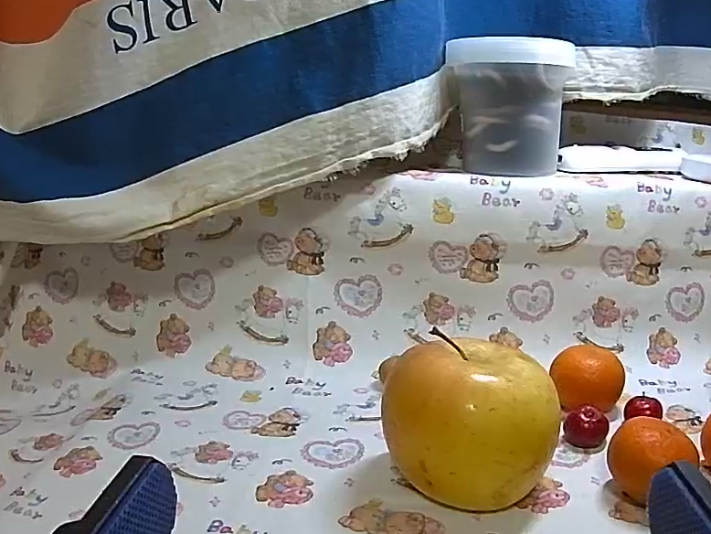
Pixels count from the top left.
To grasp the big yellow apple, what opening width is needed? Around 0.083 metres
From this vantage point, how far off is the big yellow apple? Around 0.242 metres
